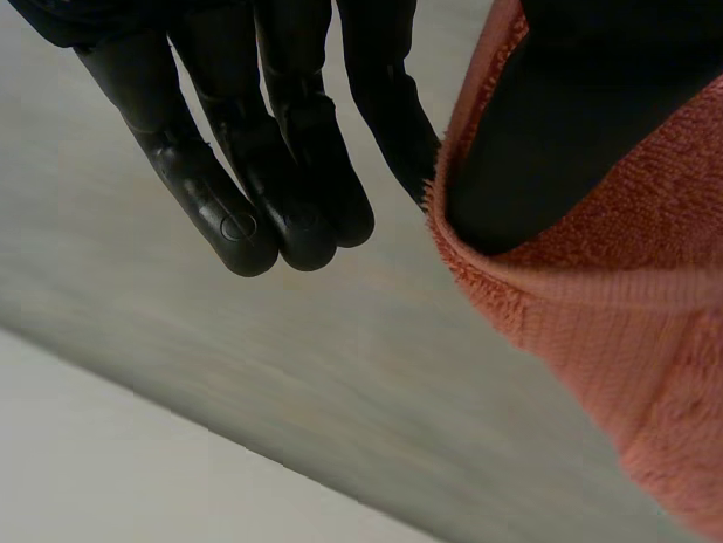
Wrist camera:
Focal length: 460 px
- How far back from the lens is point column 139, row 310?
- 59.4 centimeters
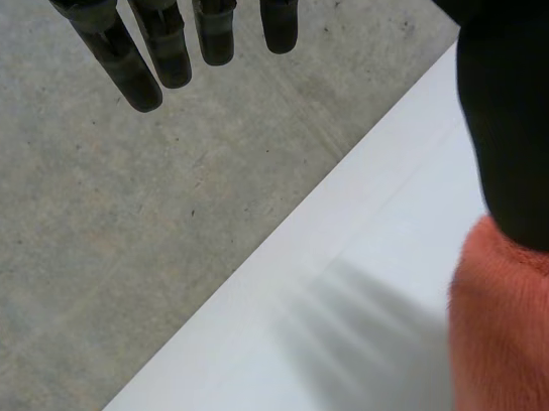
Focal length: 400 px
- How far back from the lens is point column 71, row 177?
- 47.1 centimeters
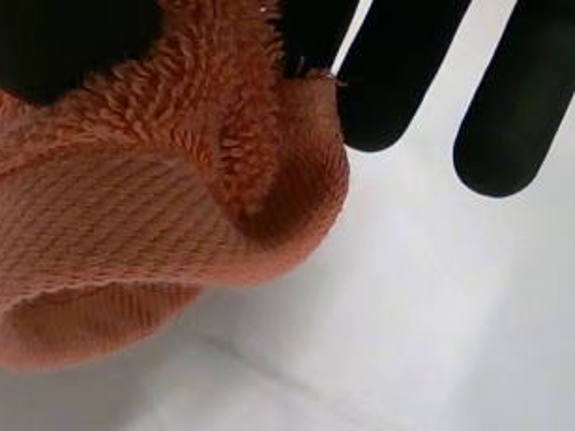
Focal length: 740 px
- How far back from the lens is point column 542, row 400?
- 30.2 centimeters
